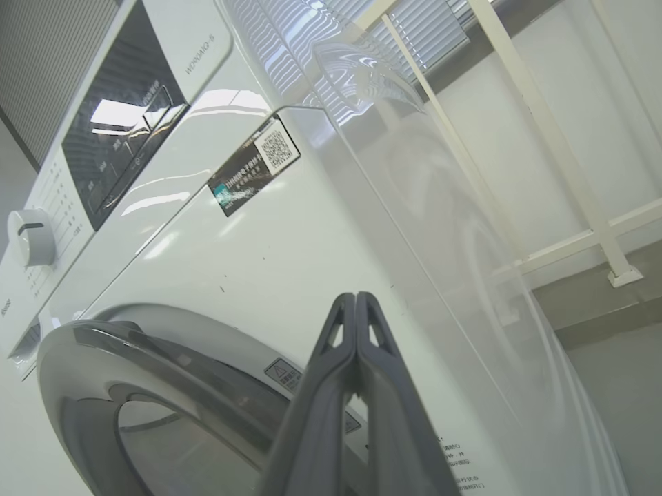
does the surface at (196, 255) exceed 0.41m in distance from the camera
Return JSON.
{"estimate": false}

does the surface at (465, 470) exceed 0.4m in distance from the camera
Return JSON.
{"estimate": false}

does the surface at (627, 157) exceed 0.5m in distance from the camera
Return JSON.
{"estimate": true}

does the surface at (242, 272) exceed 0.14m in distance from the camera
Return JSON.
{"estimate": true}

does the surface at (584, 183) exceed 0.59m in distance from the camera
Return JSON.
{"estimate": true}

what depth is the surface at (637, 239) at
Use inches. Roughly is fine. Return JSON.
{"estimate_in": 31}

